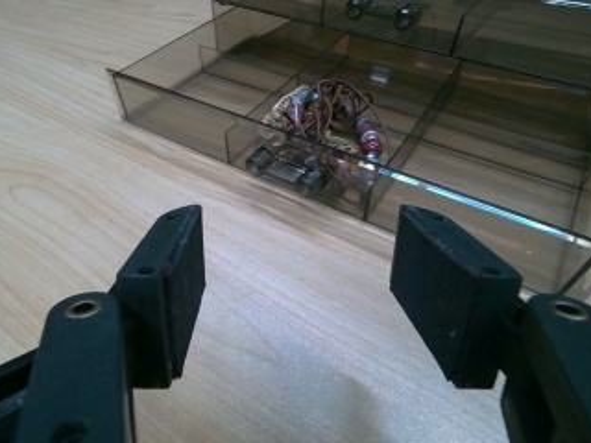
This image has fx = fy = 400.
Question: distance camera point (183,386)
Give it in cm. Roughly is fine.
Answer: 12cm

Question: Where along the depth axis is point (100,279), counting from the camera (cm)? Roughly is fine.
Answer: 15cm

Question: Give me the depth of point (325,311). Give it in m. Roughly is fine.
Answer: 0.14m

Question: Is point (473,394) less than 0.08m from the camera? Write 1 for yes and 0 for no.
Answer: 0

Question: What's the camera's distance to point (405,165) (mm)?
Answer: 198mm

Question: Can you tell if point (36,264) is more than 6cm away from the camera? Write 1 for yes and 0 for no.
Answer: 1

